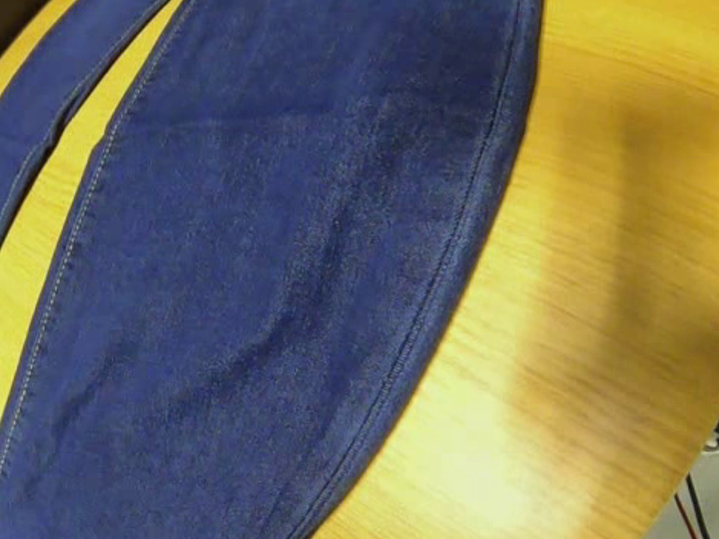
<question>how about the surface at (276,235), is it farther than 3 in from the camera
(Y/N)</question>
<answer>Y</answer>
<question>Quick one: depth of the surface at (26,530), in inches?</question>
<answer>6.4</answer>
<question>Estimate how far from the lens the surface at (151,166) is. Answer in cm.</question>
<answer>20.5</answer>
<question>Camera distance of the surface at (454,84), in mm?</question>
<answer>152</answer>
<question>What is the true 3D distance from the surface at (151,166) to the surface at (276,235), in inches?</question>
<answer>3.5</answer>
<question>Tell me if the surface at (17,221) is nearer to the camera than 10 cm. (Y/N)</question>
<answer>N</answer>
